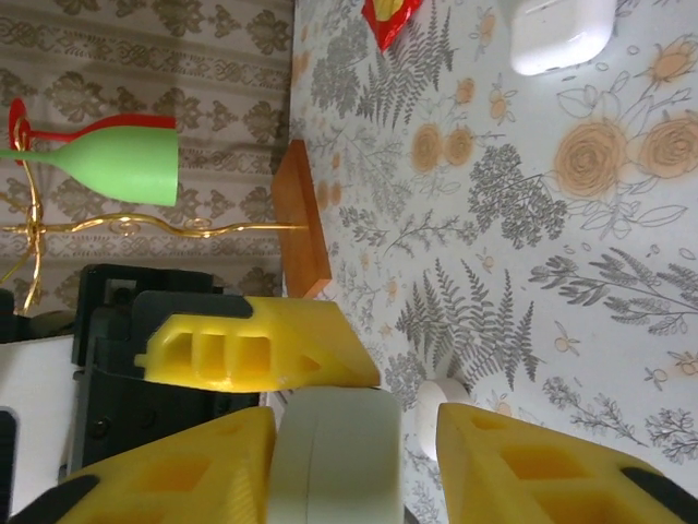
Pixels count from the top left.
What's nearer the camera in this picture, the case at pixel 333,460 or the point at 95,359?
The case at pixel 333,460
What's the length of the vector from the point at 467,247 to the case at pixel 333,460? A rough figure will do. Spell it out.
Twenty-five centimetres
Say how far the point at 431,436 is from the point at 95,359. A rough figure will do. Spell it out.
Twenty-five centimetres
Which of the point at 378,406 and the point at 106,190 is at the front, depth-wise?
The point at 378,406
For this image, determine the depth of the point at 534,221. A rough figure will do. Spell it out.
Twenty-six centimetres
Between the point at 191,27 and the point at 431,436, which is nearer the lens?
The point at 431,436
